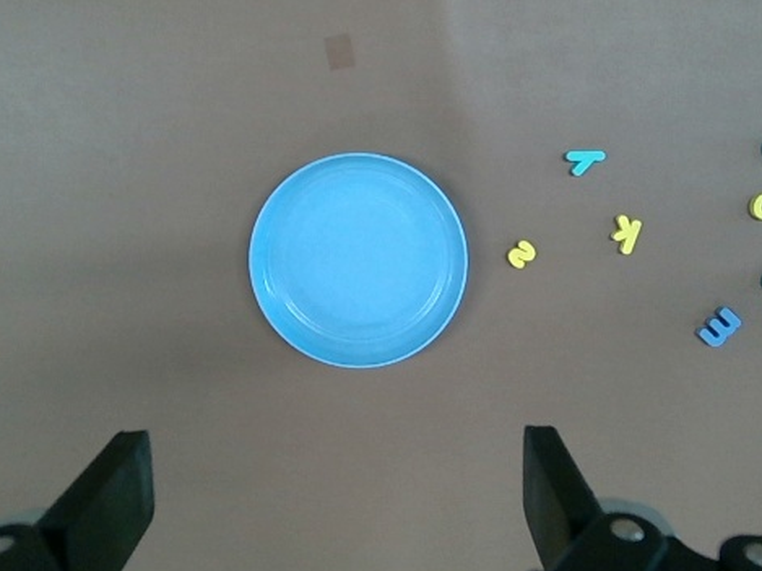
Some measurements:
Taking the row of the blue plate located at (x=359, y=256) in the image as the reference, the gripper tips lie below it.
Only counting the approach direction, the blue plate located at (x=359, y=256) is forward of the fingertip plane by 42.3cm.
